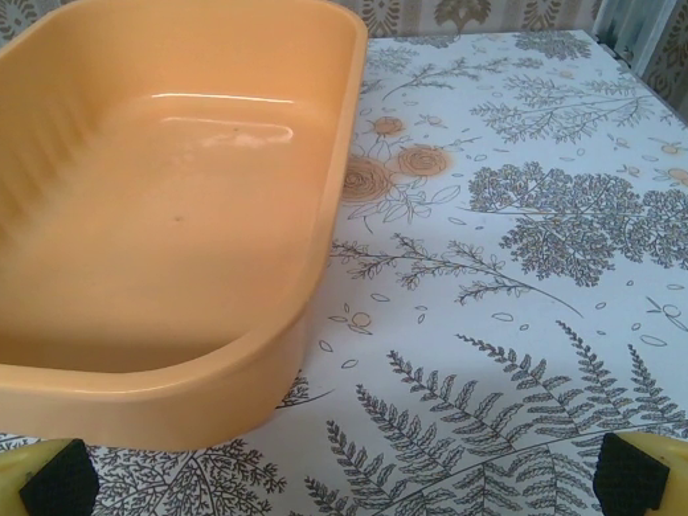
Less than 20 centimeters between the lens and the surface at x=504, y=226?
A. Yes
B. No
B.
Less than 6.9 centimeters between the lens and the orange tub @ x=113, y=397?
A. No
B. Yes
A.
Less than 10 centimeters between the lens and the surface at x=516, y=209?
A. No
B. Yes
A.
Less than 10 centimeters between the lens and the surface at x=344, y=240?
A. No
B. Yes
A.
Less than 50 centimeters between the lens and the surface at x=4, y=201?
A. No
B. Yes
B.
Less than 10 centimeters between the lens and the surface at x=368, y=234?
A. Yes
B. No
B.
